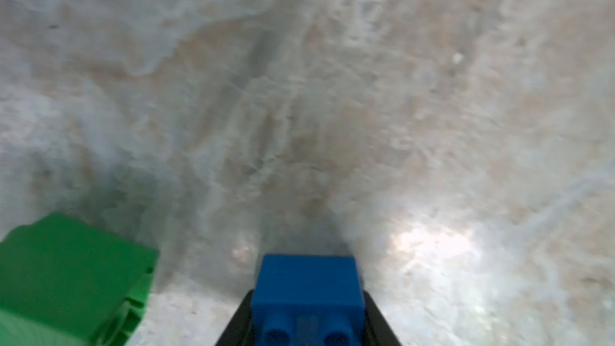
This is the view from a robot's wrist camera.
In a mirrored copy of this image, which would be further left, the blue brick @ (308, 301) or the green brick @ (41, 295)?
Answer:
The blue brick
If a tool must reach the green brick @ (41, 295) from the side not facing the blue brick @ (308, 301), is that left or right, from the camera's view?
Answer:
Left
